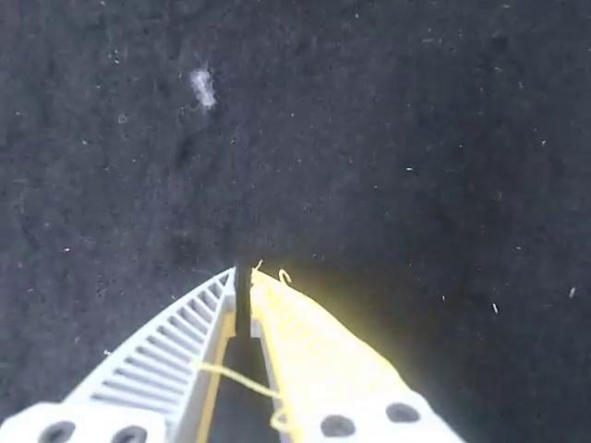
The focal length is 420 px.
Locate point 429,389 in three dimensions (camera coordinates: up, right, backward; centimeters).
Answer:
(-5.8, 4.9, -14.2)

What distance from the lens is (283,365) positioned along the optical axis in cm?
8.9

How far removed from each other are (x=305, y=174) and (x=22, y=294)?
10.1 cm

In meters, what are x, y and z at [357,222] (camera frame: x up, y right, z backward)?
(-0.002, 0.025, -0.145)

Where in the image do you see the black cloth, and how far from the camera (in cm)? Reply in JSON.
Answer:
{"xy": [415, 137], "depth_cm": 14.9}

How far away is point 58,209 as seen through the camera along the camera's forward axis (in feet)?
0.458

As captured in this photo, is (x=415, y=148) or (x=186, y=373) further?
(x=415, y=148)

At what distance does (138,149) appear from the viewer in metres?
0.143

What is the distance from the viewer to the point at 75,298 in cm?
13.8

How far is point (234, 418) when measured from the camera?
13.3 cm

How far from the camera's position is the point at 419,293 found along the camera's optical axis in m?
0.144

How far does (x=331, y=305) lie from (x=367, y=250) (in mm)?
22

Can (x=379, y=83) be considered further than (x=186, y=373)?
Yes

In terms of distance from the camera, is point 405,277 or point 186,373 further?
point 405,277

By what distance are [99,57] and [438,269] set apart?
13.7 cm

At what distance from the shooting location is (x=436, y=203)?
0.147 metres

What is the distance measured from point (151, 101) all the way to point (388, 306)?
0.351 ft

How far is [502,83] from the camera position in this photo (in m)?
0.152
